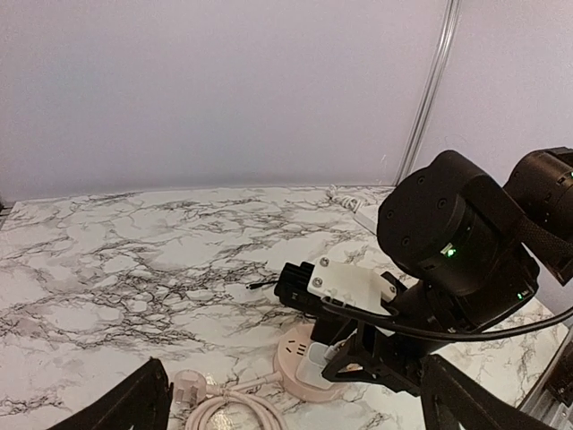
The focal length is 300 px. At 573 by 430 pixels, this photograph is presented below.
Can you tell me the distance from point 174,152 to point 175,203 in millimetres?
123

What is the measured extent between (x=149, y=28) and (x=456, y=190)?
622 mm

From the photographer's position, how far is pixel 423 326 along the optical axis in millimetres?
194

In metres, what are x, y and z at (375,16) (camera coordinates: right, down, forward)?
(0.222, -0.543, 0.659)

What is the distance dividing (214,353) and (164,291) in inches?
4.95

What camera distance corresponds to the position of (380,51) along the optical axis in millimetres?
722

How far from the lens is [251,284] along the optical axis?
0.454m

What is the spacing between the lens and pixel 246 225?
59.6cm

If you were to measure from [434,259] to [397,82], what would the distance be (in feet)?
2.713

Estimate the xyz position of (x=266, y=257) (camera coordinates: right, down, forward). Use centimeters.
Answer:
(-4.5, 6.3, 52.2)

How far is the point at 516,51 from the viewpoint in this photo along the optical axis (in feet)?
1.910

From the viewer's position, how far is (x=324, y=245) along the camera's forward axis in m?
0.593

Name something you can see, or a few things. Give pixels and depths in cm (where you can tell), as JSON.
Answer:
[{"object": "plug", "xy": [315, 367], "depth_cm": 28.0}, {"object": "hub", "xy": [297, 354]}]

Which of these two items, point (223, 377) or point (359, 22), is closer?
point (223, 377)

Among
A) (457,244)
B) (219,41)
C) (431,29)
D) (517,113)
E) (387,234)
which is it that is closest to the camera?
(457,244)

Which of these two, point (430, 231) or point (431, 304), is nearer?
point (430, 231)

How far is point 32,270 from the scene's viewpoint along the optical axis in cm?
35.2

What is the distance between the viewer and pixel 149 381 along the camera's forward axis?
8.0 centimetres
